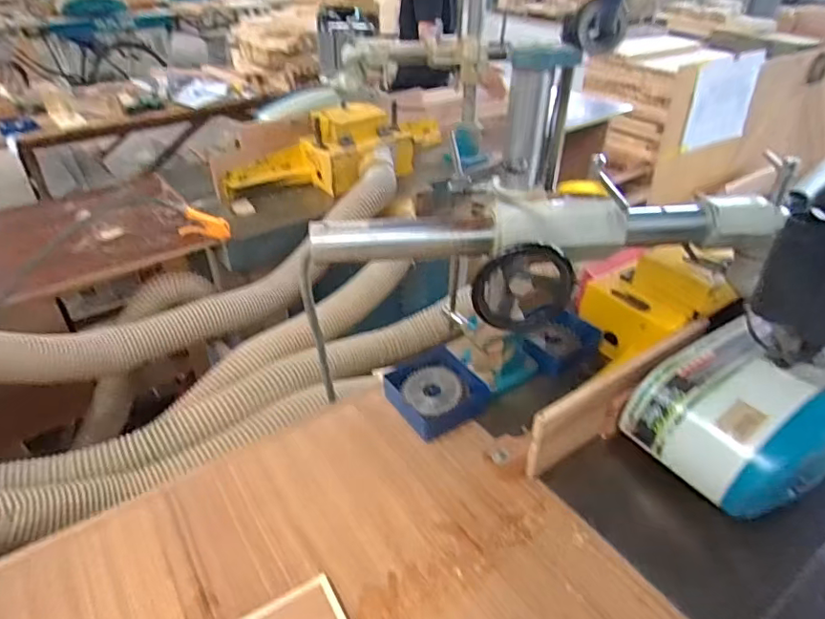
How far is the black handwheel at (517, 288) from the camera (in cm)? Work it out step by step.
Endpoints: (471, 288), (574, 288)
Actual span ≈ 16.1 cm
Span in the image = 574 - 471 = 103 px
Focal length ≈ 530 px
Distance = focal length · actual span / span in the image = 530 · 16.1 / 103 = 82.8 cm
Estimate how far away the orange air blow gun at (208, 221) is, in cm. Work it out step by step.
Endpoints: (179, 227), (230, 238)
Actual span ≈ 15.2 cm
Span in the image = √((230 - 179)² + (238 - 227)²) = 52 px
Distance = focal length · actual span / span in the image = 530 · 15.2 / 52 = 154.9 cm
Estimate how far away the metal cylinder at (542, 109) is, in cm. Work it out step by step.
Endpoints: (546, 43), (538, 187)
Actual span ≈ 22.3 cm
Span in the image = √((546 - 538)² + (187 - 43)²) = 144 px
Distance = focal length · actual span / span in the image = 530 · 22.3 / 144 = 82.1 cm
